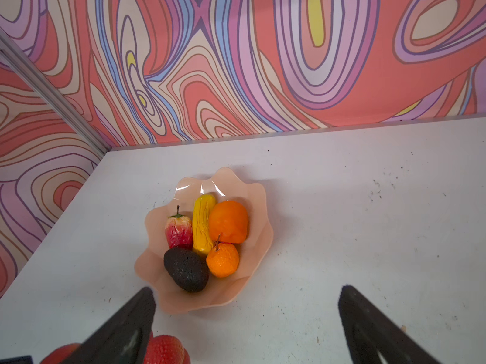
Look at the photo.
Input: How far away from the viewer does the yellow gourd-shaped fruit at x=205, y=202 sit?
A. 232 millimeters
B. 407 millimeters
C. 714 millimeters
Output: B
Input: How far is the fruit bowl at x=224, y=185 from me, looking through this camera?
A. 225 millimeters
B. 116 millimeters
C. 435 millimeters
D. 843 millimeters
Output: C
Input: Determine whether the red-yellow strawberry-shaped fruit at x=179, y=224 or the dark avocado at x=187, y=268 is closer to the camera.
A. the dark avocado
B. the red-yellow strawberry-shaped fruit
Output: A
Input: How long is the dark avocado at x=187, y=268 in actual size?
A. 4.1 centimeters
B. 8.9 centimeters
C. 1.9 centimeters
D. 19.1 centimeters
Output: B
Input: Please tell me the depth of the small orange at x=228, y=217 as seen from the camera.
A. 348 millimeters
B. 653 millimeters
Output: A
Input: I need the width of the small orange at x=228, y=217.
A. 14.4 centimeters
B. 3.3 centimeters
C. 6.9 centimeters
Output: C
